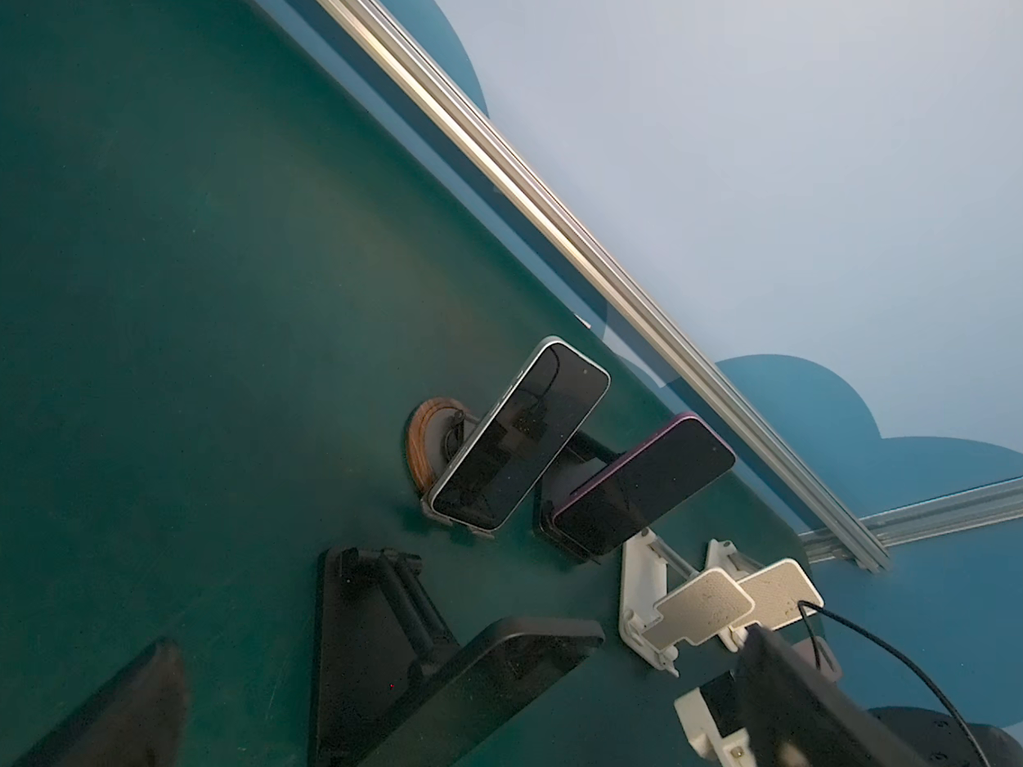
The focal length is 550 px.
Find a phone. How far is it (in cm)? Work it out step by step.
Pixel: (502, 458)
Opposite edges: (454, 522), (582, 355)
Apparent size = sqrt((582 - 454)**2 + (522 - 355)**2) = 210 px
Real size ~ 14.4 cm
Depth = focal length * real size / apparent size = 550 * 14.4 / 210 = 37.7 cm
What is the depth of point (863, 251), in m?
0.560
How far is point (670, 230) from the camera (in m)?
0.586
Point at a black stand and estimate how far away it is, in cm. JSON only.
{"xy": [415, 696], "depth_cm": 23.5}
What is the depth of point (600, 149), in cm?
54.5
